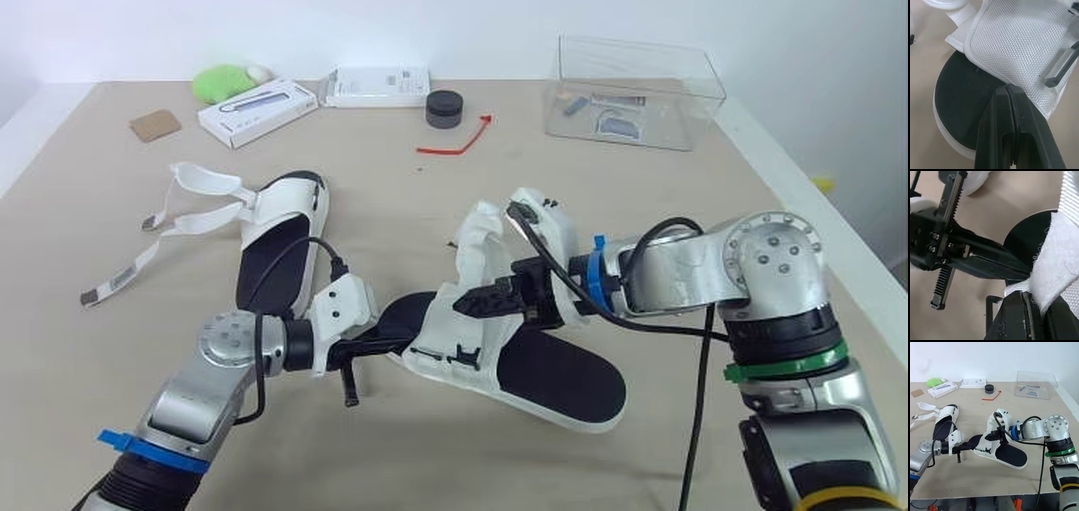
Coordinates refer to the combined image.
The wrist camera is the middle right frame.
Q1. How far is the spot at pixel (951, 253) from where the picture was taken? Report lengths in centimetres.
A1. 17.8

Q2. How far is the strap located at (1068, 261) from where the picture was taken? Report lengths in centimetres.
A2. 6.5

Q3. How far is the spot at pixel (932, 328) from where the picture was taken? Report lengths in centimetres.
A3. 27.3

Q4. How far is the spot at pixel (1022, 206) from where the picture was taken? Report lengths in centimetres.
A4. 24.2

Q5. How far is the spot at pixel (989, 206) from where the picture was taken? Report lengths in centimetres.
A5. 27.1

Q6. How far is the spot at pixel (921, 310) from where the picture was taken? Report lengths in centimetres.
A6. 29.8

